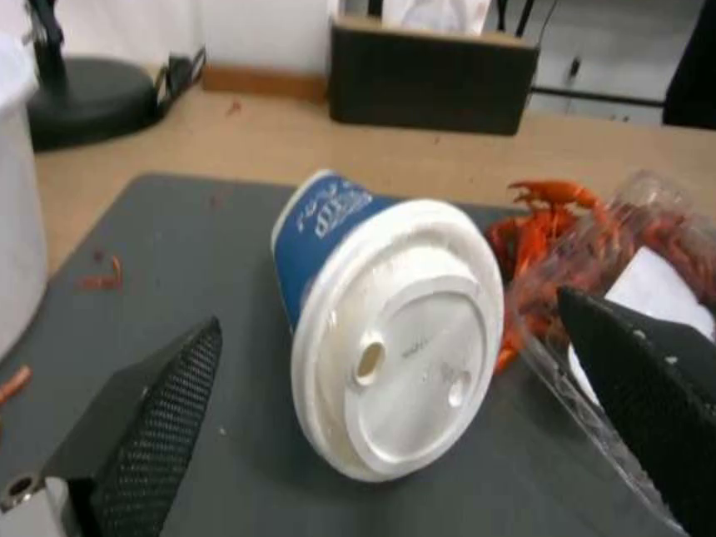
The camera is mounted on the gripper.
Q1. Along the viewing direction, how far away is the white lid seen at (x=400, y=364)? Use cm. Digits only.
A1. 14.0

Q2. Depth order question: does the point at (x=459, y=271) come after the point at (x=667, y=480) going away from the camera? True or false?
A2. true

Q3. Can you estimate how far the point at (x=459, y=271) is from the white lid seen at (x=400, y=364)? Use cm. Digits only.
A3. 3.2

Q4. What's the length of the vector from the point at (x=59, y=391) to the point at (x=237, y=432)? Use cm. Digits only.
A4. 8.9

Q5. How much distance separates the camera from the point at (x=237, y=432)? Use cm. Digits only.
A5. 18.5

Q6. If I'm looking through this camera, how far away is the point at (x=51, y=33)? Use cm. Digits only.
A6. 37.1

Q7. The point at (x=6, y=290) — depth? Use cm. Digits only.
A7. 18.8

